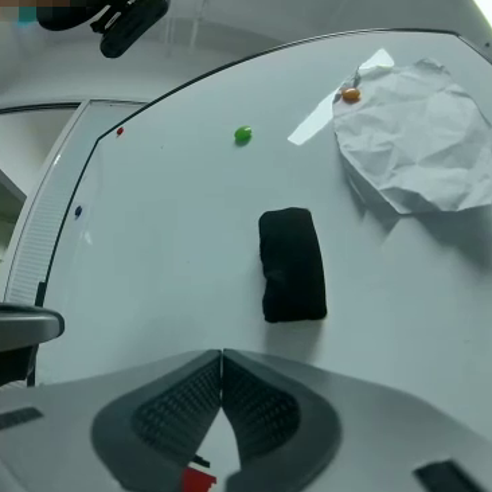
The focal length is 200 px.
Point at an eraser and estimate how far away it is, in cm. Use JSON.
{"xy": [292, 265], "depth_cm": 17.4}
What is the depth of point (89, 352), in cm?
32.3
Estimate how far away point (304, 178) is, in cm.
23.9
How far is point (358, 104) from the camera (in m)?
0.230
